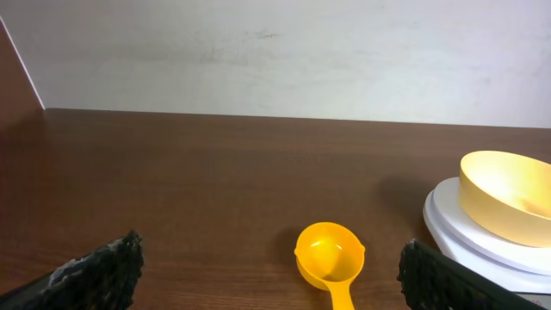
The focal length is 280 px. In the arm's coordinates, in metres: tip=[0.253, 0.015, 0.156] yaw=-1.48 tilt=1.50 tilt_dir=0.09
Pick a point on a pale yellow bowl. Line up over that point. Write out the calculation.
Pale yellow bowl: pixel (504, 177)
Where the gripper would land: below the picture
Offset right in the picture ≈ 0.275 m
Offset up in the picture ≈ 0.208 m
Picture right, in the arm's axes = (cos(yaw), sin(yaw)) = (cos(-1.48), sin(-1.48)) = (0.091, -0.996)
Picture up, in the arm's axes = (-sin(yaw), cos(yaw)) = (0.996, 0.091)
Move = offset right × picture right + offset up × picture up = 0.275 × (0.091, -0.996) + 0.208 × (0.996, 0.091) = (0.232, -0.255) m
Goal = tip + move = (0.253, 0.015) + (0.232, -0.255) = (0.485, -0.240) m
Length of the move = √(0.232² + (-0.255)²) = 0.345 m
Lined up before moving (within 0.02 m)? 0.345 ≥ 0.02, so no
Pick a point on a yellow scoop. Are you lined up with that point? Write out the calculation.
Yellow scoop: pixel (330, 250)
Where the gripper would land: below the picture
Offset right in the picture ≈ 0.059 m
Offset up in the picture ≈ 0.139 m
Picture right, in the arm's axes = (cos(yaw), sin(yaw)) = (cos(-1.48), sin(-1.48)) = (0.091, -0.996)
Picture up, in the arm's axes = (-sin(yaw), cos(yaw)) = (0.996, 0.091)
Move = offset right × picture right + offset up × picture up = 0.059 × (0.091, -0.996) + 0.139 × (0.996, 0.091) = (0.144, -0.046) m
Goal = tip + move = (0.253, 0.015) + (0.144, -0.046) = (0.397, -0.031) m
Length of the move = √(0.144² + (-0.046)²) = 0.151 m
Lined up (within 0.02 m)? 0.151 ≥ 0.02, so no
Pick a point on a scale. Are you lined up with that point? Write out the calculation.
Scale: pixel (513, 263)
Where the gripper would land: below the picture
Offset right in the picture ≈ 0.226 m
Offset up in the picture ≈ 0.109 m
Picture right, in the arm's axes = (cos(yaw), sin(yaw)) = (cos(-1.48), sin(-1.48)) = (0.091, -0.996)
Picture up, in the arm's axes = (-sin(yaw), cos(yaw)) = (0.996, 0.091)
Move = offset right × picture right + offset up × picture up = 0.226 × (0.091, -0.996) + 0.109 × (0.996, 0.091) = (0.129, -0.215) m
Goal = tip + move = (0.253, 0.015) + (0.129, -0.215) = (0.382, -0.200) m
Length of the move = √(0.129² + (-0.215)²) = 0.251 m
Lined up (within 0.02 m)? 0.251 ≥ 0.02, so no
